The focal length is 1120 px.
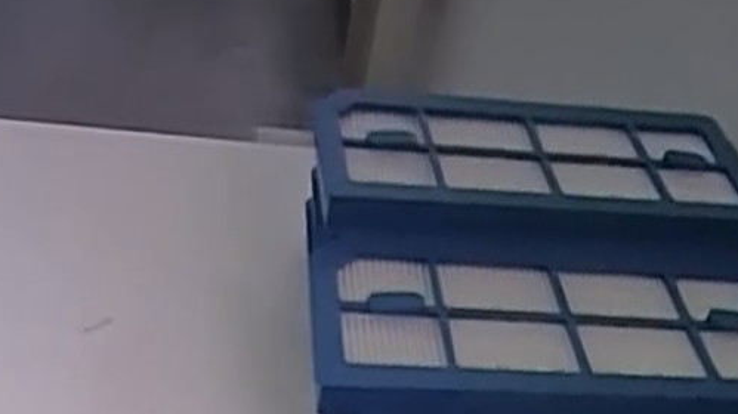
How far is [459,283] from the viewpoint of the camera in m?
0.470

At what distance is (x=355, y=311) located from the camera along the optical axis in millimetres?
428

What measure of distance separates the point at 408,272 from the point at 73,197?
0.176 meters

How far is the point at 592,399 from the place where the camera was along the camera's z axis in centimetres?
41.5

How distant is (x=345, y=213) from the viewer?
454 millimetres

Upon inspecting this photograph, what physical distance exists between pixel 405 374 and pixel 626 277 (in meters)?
0.128

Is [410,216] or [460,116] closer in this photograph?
[410,216]

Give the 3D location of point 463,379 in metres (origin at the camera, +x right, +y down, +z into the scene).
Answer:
(0.034, 0.063, 0.408)

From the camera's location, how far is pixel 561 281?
475 millimetres

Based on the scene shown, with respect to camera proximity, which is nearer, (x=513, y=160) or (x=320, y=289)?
(x=320, y=289)

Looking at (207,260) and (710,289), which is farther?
(207,260)

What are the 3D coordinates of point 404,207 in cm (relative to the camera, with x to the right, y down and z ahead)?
(1.5, 0.0, 46.1)

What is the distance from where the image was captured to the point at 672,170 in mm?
518

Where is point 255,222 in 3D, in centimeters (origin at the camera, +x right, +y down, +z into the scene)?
(-5.6, 0.8, 55.7)

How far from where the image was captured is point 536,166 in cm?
50.2

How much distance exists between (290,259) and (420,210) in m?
0.091

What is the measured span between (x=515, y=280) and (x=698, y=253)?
3.29 inches

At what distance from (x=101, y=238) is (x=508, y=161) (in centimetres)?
19.3

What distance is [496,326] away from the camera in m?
0.441

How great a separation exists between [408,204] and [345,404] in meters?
0.096

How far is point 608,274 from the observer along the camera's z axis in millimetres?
479
